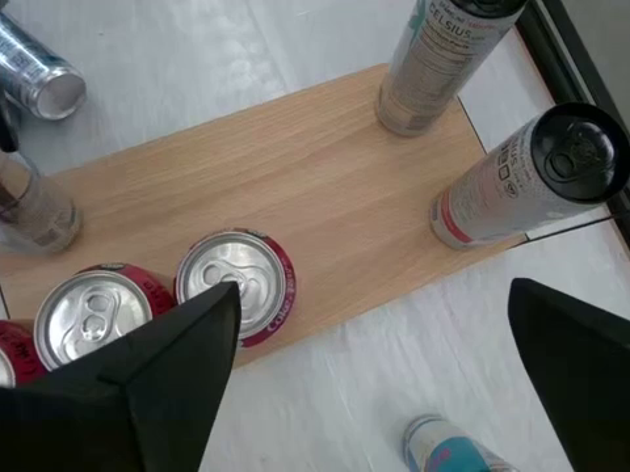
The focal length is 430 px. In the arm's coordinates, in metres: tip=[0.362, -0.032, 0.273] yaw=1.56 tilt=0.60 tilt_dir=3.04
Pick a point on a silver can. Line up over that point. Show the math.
Silver can: pixel (41, 79)
Where the gripper would land: (328, 327)
Gap right in the picture ≈ -0.234 m
Gap up in the picture ≈ 0.192 m
Picture right, in the arm's axes = (cos(yaw), sin(yaw)) = (cos(1.56), sin(1.56)) = (0.011, 1.000)
Picture up, in the arm's axes = (-sin(yaw), cos(yaw)) = (-1.000, 0.011)
Move = gap right × picture right + gap up × picture up = -0.234 × (0.011, 1.000) + 0.192 × (-1.000, 0.011) = (-0.195, -0.232) m
Target = tip + move = (0.362, -0.032) + (-0.195, -0.232) = (0.167, -0.264) m
Length of the move = √((-0.195)² + (-0.232)²) = 0.303 m
Lined up before the move (within 0.02 m)? 0.303 ≥ 0.02, so no
